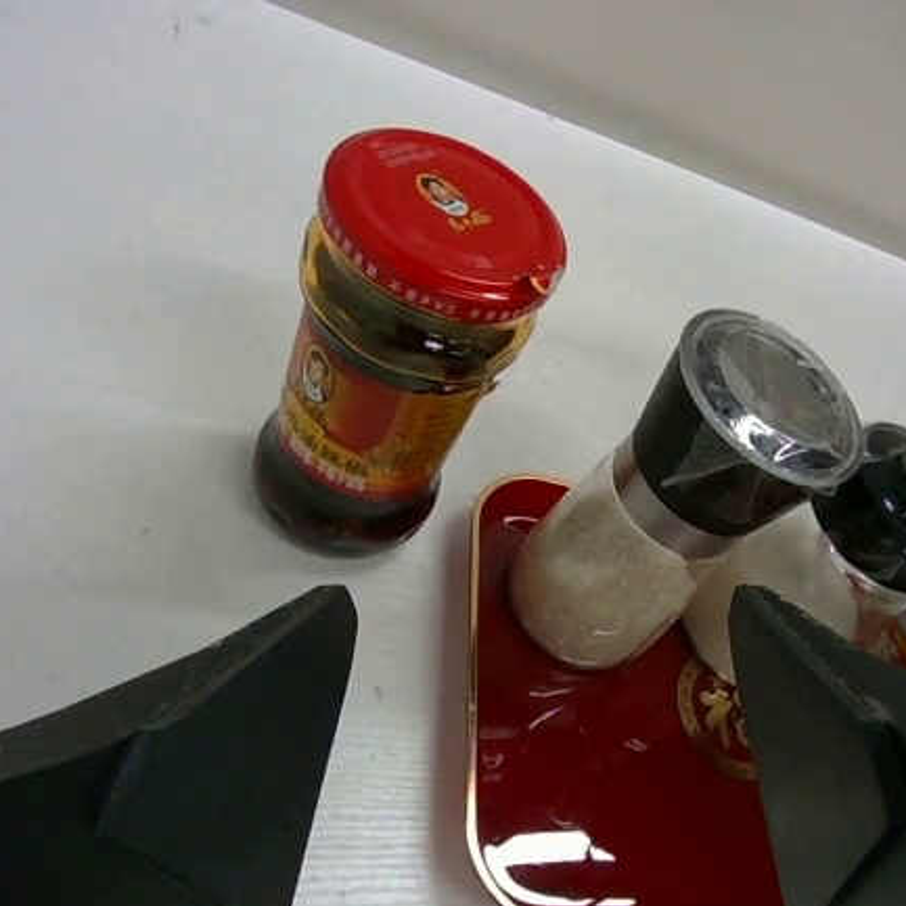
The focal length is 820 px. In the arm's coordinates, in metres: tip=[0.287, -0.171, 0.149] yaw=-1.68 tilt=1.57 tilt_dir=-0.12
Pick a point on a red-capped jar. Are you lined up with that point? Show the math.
Red-capped jar: at (434, 256)
Going straight down, the gripper lands at: (345, 828)
Offset right in the picture ~ -0.030 m (measured parallel to the ground, though from here the point appears right of the landing spot)
Offset up in the picture ~ 0.090 m
Picture right, in the arm's axes = (cos(yaw), sin(yaw)) = (cos(-1.68), sin(-1.68)) = (-0.109, -0.994)
Picture up, in the arm's axes = (-sin(yaw), cos(yaw)) = (0.994, -0.109)
Move = offset right * picture right + offset up * picture up = -0.030 * (-0.109, -0.994) + 0.090 * (0.994, -0.109) = (0.093, 0.020) m
Target = tip + move = (0.287, -0.171) + (0.093, 0.020) = (0.380, -0.151) m
Length of the move = sqrt(0.093**2 + 0.020**2) = 0.095 m
Lined up (within 0.02 m)? 0.095 >= 0.02, so no
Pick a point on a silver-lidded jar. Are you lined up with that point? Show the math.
Silver-lidded jar: at (743, 429)
Going straight down, the gripper lands at: (345, 828)
Offset right in the picture ~ 0.058 m
Offset up in the picture ~ 0.071 m
Picture right, in the arm's axes = (cos(yaw), sin(yaw)) = (cos(-1.68), sin(-1.68)) = (-0.109, -0.994)
Picture up, in the arm's axes = (-sin(yaw), cos(yaw)) = (0.994, -0.109)
Move = offset right * picture right + offset up * picture up = 0.058 * (-0.109, -0.994) + 0.071 * (0.994, -0.109) = (0.064, -0.065) m
Target = tip + move = (0.287, -0.171) + (0.064, -0.065) = (0.351, -0.236) m
Length of the move = sqrt(0.064**2 + (-0.065)**2) = 0.091 m
Lined up (within 0.02 m)? 0.091 >= 0.02, so no
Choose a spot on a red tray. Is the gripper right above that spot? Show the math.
Red tray: at (614, 804)
Going straight down, the gripper lands at: (345, 828)
Offset right in the picture ~ 0.090 m
Offset up in the picture ~ 0.020 m
Picture right, in the arm's axes = (cos(yaw), sin(yaw)) = (cos(-1.68), sin(-1.68)) = (-0.109, -0.994)
Picture up, in the arm's axes = (-sin(yaw), cos(yaw)) = (0.994, -0.109)
Move = offset right * picture right + offset up * picture up = 0.090 * (-0.109, -0.994) + 0.020 * (0.994, -0.109) = (0.010, -0.092) m
Target = tip + move = (0.287, -0.171) + (0.010, -0.092) = (0.297, -0.263) m
Length of the move = sqrt(0.010**2 + (-0.092)**2) = 0.093 m
Lined up (within 0.02 m)? 0.093 >= 0.02, so no
